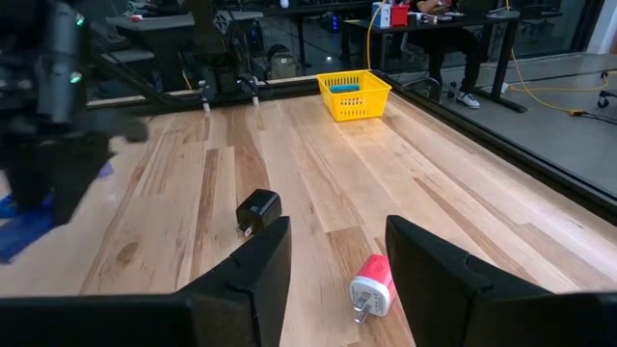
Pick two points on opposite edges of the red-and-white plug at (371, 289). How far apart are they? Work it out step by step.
Real span: about 3.9 cm
Edge pixels: (365, 262), (378, 315)
Span in the image = sqrt((378 - 365)^2 + (315 - 262)^2) = 55 px
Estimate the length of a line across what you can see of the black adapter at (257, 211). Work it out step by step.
Real span: about 5.3 cm
Edge pixels: (238, 227), (278, 194)
Span in the image = sqrt((278 - 238)^2 + (227 - 194)^2) = 52 px
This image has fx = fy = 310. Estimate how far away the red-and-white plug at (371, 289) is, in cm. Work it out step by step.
Distance from the camera = focal length * real span / span in the image = 310 * 3.9 / 55 = 22.0 cm
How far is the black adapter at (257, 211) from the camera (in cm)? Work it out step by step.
Distance from the camera = focal length * real span / span in the image = 310 * 5.3 / 52 = 31.6 cm
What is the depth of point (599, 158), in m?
2.403
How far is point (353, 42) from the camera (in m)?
3.415
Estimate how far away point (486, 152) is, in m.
0.453
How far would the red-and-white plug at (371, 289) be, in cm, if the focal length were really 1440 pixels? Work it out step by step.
Distance from the camera = focal length * real span / span in the image = 1440 * 3.9 / 55 = 102.1 cm
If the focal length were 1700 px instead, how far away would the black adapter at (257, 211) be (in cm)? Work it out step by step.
Distance from the camera = focal length * real span / span in the image = 1700 * 5.3 / 52 = 173.3 cm
